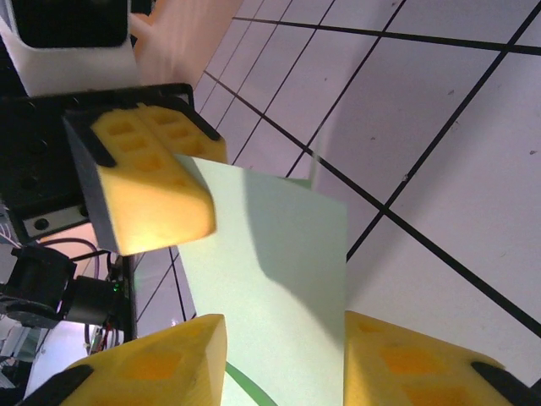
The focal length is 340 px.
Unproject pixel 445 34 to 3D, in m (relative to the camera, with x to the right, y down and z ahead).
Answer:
(0.105, -0.103, 0.198)

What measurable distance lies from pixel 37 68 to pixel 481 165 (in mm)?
198

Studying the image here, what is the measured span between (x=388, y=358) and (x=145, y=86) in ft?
0.50

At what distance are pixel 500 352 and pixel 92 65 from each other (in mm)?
203

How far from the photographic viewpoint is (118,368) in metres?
0.06

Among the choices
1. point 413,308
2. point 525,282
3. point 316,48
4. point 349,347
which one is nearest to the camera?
point 349,347

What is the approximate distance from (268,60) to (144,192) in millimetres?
326

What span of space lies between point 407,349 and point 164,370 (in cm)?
5.2

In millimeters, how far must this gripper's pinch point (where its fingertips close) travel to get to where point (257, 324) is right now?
26

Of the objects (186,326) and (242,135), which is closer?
(186,326)

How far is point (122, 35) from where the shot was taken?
143mm

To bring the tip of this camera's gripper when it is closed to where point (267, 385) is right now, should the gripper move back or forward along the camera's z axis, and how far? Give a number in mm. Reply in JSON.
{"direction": "forward", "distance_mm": 32}

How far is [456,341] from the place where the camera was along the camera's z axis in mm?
138

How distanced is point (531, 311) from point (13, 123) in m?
0.21

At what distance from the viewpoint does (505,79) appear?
16.0 cm

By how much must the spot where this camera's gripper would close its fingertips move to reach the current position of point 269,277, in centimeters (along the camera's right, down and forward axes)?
(-0.2, -1.3, 0.9)

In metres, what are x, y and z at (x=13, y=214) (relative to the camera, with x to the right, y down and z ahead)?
(-0.113, 0.003, 0.145)

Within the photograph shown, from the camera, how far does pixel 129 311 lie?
446 millimetres

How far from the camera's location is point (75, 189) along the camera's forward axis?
0.15 meters

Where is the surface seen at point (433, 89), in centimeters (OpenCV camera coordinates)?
(9.4, -6.8, 19.1)

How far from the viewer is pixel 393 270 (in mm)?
171

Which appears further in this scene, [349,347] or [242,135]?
[242,135]

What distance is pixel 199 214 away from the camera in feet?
0.37

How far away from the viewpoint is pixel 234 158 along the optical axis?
0.37 metres

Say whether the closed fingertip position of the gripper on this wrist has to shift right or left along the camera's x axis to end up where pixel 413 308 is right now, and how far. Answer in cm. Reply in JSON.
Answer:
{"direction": "right", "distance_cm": 6.5}

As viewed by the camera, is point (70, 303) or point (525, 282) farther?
point (70, 303)

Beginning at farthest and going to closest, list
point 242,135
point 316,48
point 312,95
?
1. point 242,135
2. point 316,48
3. point 312,95
